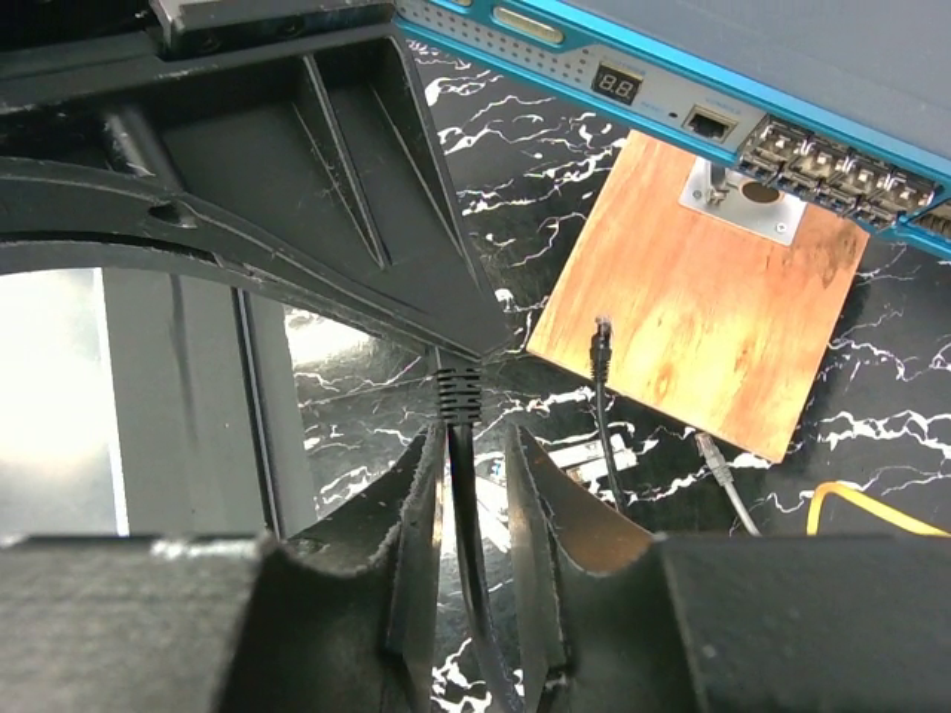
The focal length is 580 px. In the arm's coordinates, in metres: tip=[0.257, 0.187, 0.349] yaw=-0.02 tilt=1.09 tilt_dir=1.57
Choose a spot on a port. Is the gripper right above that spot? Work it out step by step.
Port: at (705, 122)
Going straight down, the gripper lands at: (474, 438)
Gap right in the image ≈ 0.082 m
Gap up in the image ≈ 0.114 m
Image right, in the arm's axes = (cos(yaw), sin(yaw)) = (cos(-0.02), sin(-0.02)) = (1.000, -0.020)
Image up, in the arm's axes = (-sin(yaw), cos(yaw)) = (0.020, 1.000)
Move = gap right * image right + gap up * image up = 0.082 * (1.000, -0.020) + 0.114 * (0.020, 1.000) = (0.084, 0.112) m
New position = tip + move = (0.257, 0.187) + (0.084, 0.112) = (0.341, 0.299) m
Distance to move = sqrt(0.084^2 + 0.112^2) = 0.140 m
Lined up (within 0.02 m)? 0.140 >= 0.02, so no
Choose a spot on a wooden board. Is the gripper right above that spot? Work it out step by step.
Wooden board: at (724, 315)
Going straight down, the gripper lands at: (474, 438)
Gap right in the image ≈ 0.191 m
Gap up in the image ≈ 0.127 m
Image right, in the arm's axes = (cos(yaw), sin(yaw)) = (cos(-0.02), sin(-0.02)) = (1.000, -0.020)
Image up, in the arm's axes = (-sin(yaw), cos(yaw)) = (0.020, 1.000)
Move = gap right * image right + gap up * image up = 0.191 * (1.000, -0.020) + 0.127 * (0.020, 1.000) = (0.194, 0.123) m
New position = tip + move = (0.257, 0.187) + (0.194, 0.123) = (0.451, 0.310) m
Distance to move = sqrt(0.194^2 + 0.123^2) = 0.230 m
Lined up (within 0.02 m)? 0.230 >= 0.02, so no
